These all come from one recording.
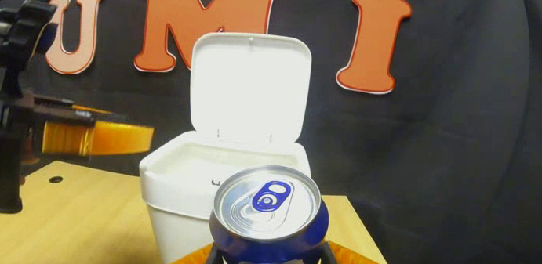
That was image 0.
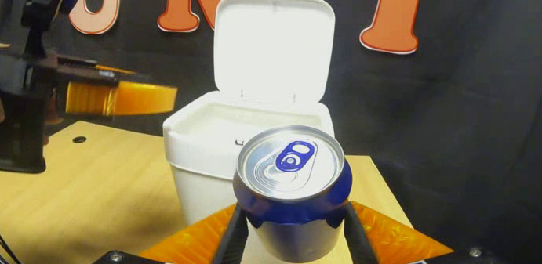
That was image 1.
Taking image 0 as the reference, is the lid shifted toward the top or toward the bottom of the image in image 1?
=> Toward the top
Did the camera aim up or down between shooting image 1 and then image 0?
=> Up
